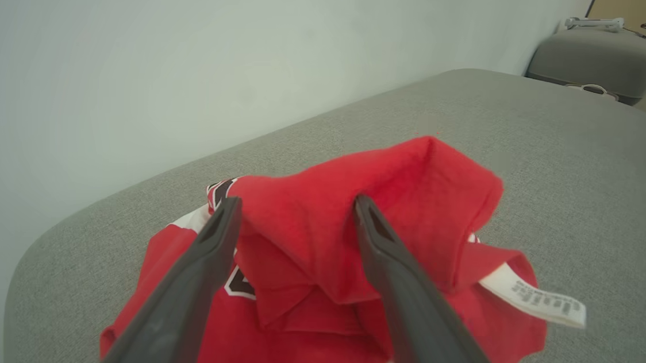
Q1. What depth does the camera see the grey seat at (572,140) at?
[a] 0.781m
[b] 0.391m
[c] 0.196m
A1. [b]

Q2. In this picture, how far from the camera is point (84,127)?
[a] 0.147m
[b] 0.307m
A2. [b]

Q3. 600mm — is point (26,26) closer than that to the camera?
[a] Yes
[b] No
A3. [a]

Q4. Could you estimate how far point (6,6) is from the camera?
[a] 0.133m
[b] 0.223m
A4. [b]

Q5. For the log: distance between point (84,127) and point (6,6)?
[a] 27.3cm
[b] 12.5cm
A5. [b]

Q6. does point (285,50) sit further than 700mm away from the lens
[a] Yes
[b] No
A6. [b]

